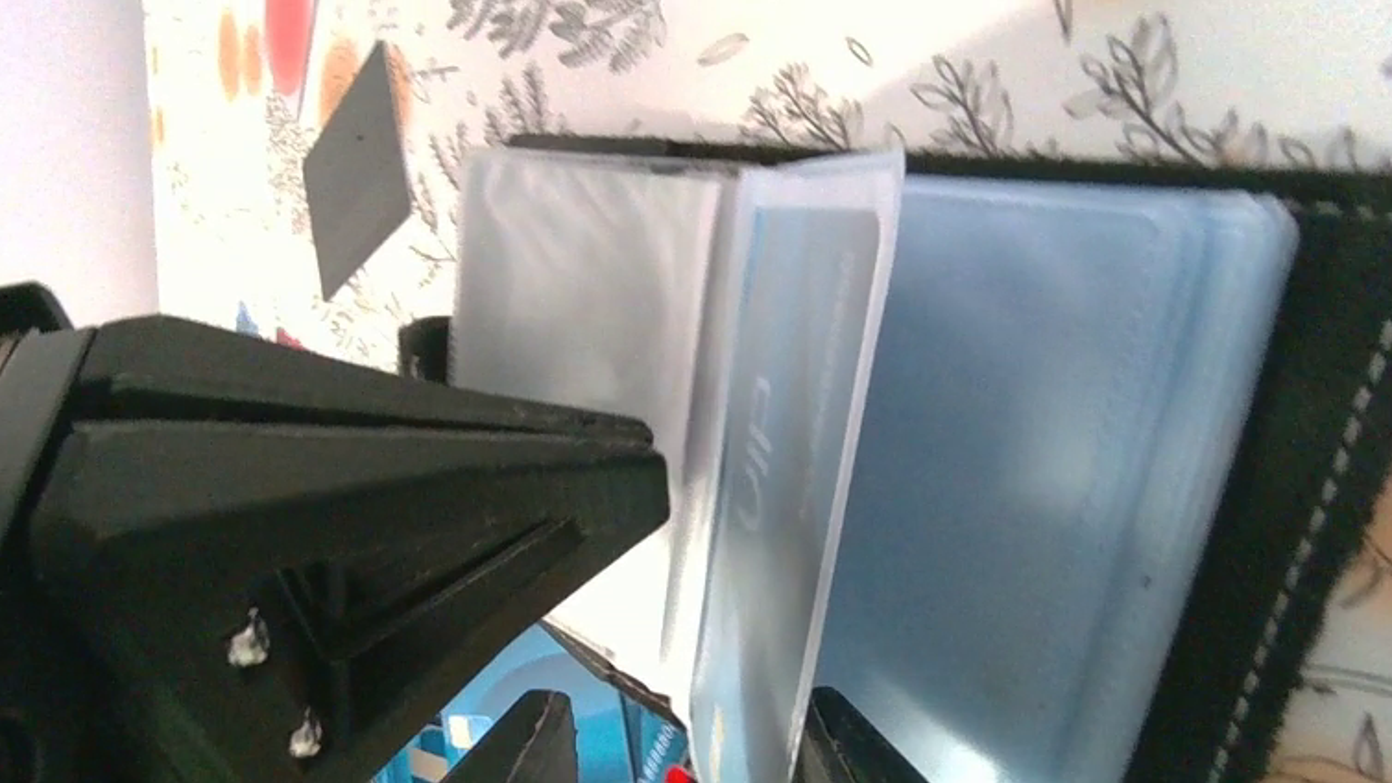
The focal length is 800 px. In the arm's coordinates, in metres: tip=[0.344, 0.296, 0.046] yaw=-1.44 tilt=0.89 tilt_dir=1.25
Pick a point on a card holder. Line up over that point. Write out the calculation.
Card holder: at (1365, 300)
Going straight down, the gripper lands at: (756, 702)
Gap right in the picture ≈ 0.054 m
Gap up in the picture ≈ 0.048 m
Picture right, in the arm's axes = (cos(yaw), sin(yaw)) = (cos(-1.44), sin(-1.44)) = (0.130, -0.991)
Picture up, in the arm's axes = (-sin(yaw), cos(yaw)) = (0.991, 0.130)
Move = gap right × picture right + gap up × picture up = 0.054 × (0.130, -0.991) + 0.048 × (0.991, 0.130) = (0.055, -0.047) m
Target = tip + move = (0.344, 0.296) + (0.055, -0.047) = (0.399, 0.249) m
Distance to move = √(0.055² + (-0.047)²) = 0.072 m
Already lined up (within 0.02 m)? 0.072 ≥ 0.02, so no
